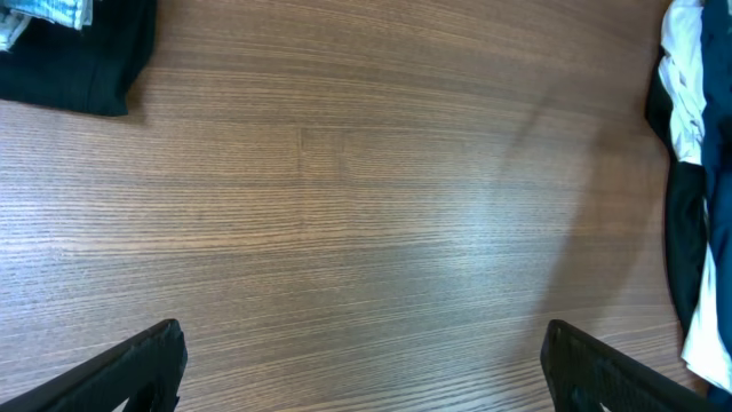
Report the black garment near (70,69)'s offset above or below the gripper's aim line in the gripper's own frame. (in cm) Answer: up: 4.9 cm
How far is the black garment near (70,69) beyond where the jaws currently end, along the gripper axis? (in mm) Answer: 172 mm
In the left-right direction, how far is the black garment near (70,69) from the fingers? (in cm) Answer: left: 18.5 cm
